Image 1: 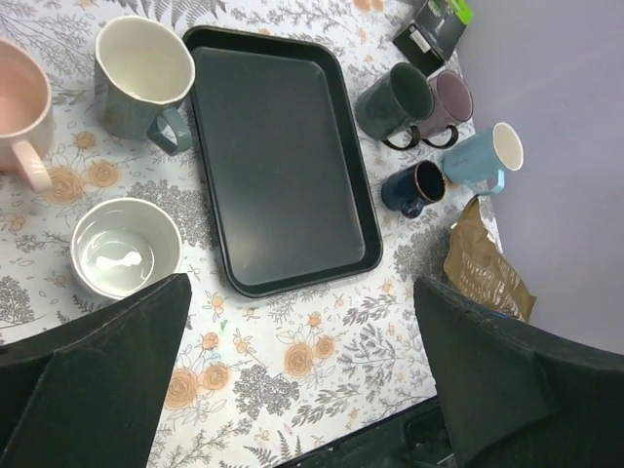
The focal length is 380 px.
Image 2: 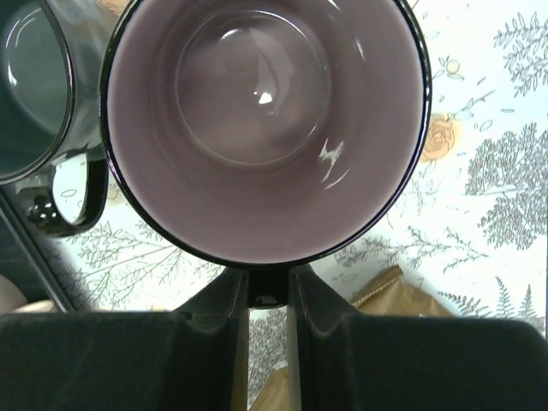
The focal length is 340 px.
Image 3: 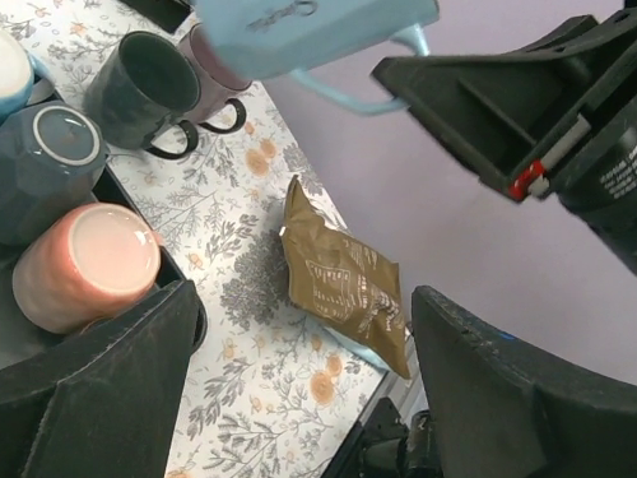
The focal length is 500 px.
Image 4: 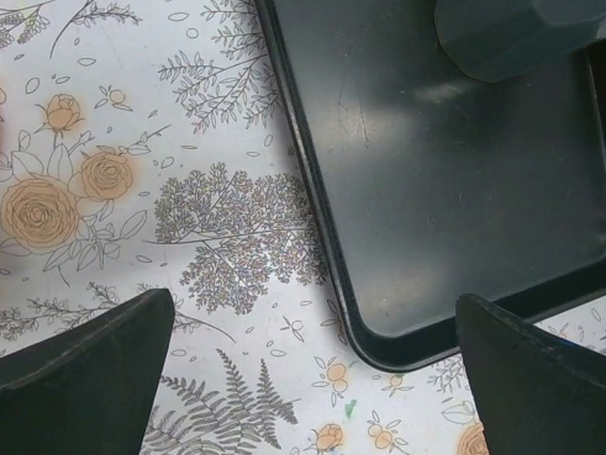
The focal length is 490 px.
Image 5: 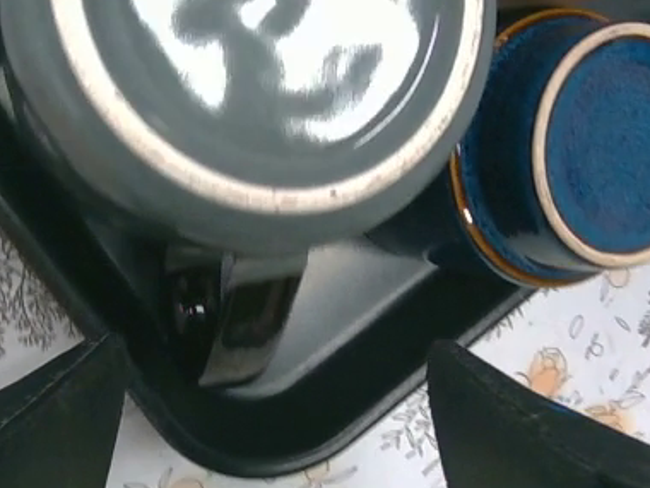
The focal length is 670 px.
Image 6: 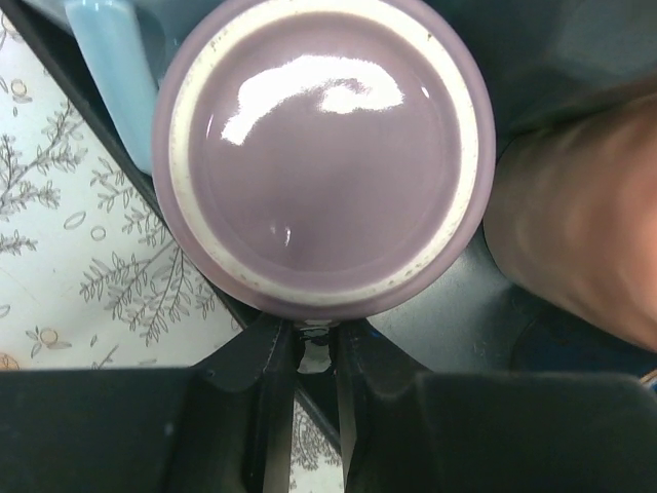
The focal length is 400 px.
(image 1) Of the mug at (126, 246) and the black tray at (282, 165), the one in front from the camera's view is the mug.
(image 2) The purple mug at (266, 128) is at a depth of 0.153 metres.
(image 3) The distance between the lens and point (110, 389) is 0.086 metres.
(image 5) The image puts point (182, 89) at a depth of 0.098 metres.
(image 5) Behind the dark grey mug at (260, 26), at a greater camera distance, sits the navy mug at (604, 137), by 0.040 metres.
